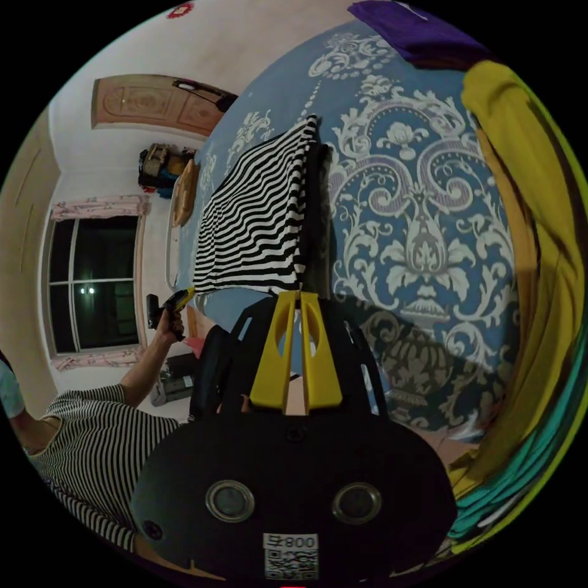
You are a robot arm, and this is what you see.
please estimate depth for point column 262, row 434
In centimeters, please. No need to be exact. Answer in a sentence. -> Point column 262, row 434 appears at a camera distance of 4 centimeters.
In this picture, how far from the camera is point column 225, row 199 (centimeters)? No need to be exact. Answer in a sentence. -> Point column 225, row 199 lies at roughly 46 centimeters from the camera.
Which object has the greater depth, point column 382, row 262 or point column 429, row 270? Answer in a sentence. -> Between point column 382, row 262 and point column 429, row 270, the object deeper in the scene is point column 382, row 262.
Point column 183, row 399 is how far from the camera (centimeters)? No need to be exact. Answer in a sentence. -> Point column 183, row 399 lies at roughly 274 centimeters from the camera.
